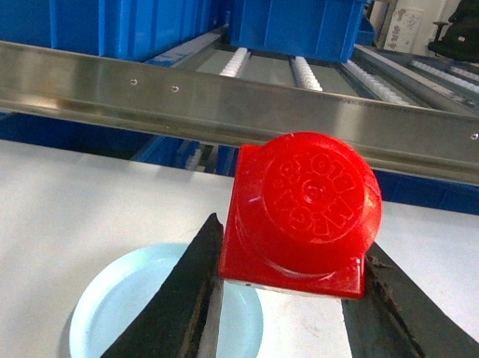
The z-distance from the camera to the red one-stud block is 7 centimetres.
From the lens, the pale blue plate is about 40 centimetres away.
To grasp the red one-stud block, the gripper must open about 3 centimetres.
